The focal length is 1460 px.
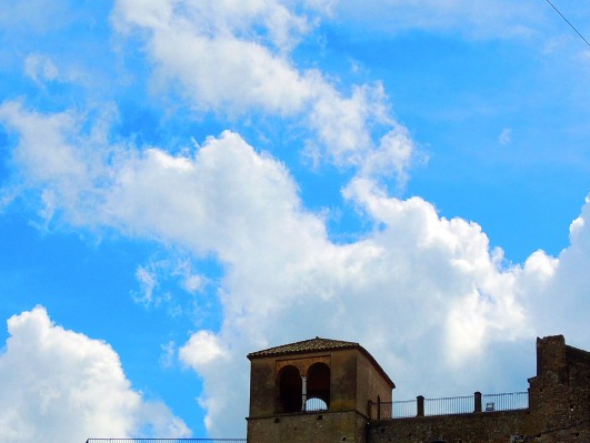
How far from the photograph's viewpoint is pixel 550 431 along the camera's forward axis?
1938 inches

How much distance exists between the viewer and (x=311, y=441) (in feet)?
171

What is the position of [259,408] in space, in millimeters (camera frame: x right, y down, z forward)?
(-1303, 6854, 53699)

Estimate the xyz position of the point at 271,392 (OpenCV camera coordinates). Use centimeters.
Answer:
(-86, 629, 5378)

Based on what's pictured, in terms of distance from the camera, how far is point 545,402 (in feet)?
163

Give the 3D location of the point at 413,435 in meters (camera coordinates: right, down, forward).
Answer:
(4.26, 7.70, 52.21)

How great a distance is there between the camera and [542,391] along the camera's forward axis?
163 feet

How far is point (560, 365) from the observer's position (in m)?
49.5

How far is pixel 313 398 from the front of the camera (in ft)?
183

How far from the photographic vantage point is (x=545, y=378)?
49.9 metres

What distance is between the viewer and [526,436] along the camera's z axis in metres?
49.9

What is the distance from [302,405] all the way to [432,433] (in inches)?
212

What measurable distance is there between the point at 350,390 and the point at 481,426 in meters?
4.91

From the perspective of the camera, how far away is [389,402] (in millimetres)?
55988

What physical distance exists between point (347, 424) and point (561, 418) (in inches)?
305
